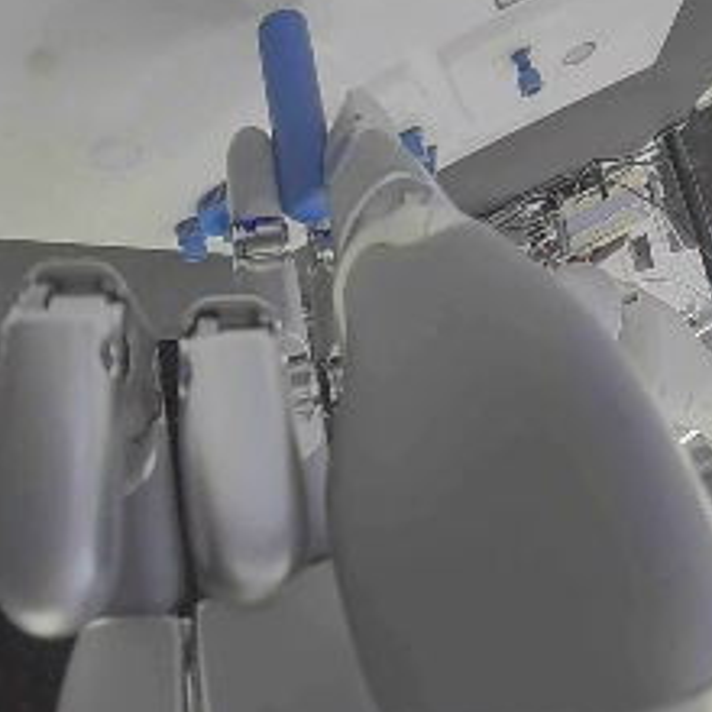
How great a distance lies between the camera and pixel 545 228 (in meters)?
0.739

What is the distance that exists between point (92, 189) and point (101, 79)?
0.079 m

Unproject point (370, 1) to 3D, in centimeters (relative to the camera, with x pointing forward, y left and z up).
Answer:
(14.7, -0.3, 11.0)

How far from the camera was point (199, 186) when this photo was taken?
24.2 centimetres

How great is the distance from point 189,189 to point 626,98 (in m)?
0.397

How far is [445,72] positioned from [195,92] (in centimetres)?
12.8

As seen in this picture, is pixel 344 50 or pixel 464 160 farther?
pixel 464 160

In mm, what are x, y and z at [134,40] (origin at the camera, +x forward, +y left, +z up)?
(123, 79, 82)

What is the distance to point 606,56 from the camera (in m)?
0.238

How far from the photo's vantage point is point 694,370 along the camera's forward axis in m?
0.358

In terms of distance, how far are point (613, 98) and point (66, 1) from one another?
42.1cm

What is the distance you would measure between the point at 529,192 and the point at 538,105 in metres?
0.343

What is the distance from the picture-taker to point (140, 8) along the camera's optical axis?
0.370 feet

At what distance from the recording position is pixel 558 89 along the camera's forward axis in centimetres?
26.7

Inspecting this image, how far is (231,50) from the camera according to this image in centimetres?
14.8

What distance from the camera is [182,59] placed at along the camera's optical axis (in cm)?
14.3

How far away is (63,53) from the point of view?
114 millimetres

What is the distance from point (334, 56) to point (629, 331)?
34.5 centimetres

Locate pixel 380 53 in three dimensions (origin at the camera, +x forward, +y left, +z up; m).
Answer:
(0.181, -0.009, 0.111)
